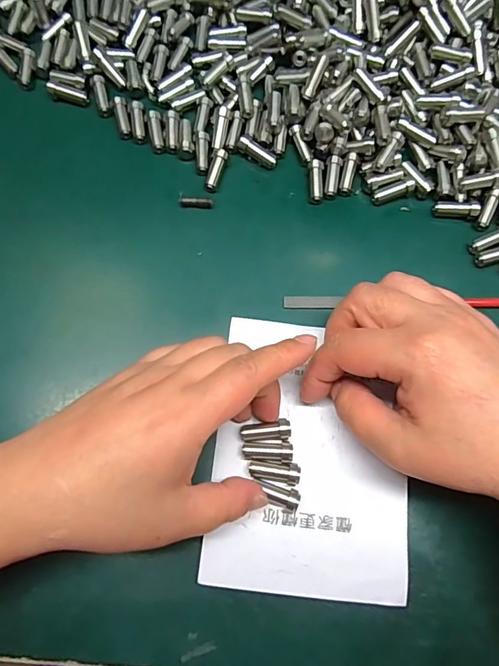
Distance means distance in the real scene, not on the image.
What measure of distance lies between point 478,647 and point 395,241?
224 millimetres

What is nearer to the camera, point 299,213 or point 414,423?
point 414,423

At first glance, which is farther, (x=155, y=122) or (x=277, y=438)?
(x=155, y=122)

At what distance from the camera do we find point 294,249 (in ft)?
0.939

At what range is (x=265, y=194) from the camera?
0.296 meters

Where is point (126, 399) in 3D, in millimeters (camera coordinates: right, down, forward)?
(-53, 29, 196)

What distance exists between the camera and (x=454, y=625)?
226 millimetres

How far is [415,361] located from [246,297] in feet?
0.377

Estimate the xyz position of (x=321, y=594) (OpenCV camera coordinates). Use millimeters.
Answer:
(36, 130, 225)

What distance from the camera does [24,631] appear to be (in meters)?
0.221

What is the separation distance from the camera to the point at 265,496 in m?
0.224

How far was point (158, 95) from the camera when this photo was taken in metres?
0.308

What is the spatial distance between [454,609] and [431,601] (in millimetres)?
12

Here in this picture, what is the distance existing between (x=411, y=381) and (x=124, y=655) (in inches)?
7.38

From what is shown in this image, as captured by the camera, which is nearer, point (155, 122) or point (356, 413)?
point (356, 413)

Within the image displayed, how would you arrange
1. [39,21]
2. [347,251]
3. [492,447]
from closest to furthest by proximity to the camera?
[492,447]
[347,251]
[39,21]

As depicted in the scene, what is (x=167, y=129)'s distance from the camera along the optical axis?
301 mm

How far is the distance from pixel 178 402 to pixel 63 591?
0.122m

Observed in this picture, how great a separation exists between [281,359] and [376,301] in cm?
5.3

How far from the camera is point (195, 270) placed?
280 mm

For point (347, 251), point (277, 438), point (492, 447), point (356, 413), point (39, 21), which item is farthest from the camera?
point (39, 21)

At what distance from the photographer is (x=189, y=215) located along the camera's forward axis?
0.291m

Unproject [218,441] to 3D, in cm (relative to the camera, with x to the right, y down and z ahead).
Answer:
(-1.7, 6.0, 24.9)
